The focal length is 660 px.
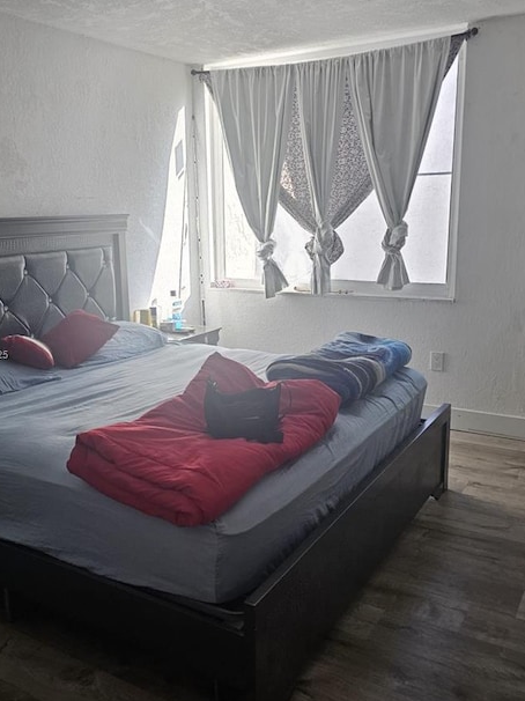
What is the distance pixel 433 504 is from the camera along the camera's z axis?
10.8 feet

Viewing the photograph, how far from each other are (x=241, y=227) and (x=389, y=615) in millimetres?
3368

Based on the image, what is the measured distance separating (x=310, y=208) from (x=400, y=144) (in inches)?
29.8

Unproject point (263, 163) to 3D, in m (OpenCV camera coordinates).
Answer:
(0.00, -1.34, 4.74)

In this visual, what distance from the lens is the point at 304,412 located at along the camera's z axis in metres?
2.38

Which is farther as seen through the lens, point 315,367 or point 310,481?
point 315,367

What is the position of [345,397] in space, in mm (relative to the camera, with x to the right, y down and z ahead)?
(330, 189, 2653)

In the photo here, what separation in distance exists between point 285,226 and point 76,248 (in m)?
1.68

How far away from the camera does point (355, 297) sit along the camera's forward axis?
466 cm

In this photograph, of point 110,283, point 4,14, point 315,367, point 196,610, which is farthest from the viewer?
point 110,283

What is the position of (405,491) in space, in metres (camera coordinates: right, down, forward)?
(0.61, 0.60, 2.83)

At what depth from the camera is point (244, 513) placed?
1838mm

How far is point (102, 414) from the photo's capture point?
103 inches

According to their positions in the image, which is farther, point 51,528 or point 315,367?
point 315,367

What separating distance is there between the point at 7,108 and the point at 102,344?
4.38 feet

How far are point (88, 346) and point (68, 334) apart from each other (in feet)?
0.40

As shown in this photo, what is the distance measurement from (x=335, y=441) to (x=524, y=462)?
6.44ft

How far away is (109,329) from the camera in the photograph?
3.67 meters

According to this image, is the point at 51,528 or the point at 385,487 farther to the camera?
the point at 385,487

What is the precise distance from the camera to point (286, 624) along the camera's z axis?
6.09 ft

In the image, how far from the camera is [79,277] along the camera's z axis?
3.85 m

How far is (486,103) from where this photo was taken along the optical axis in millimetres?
4027

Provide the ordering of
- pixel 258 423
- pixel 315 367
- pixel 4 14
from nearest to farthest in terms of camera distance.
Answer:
pixel 258 423
pixel 315 367
pixel 4 14
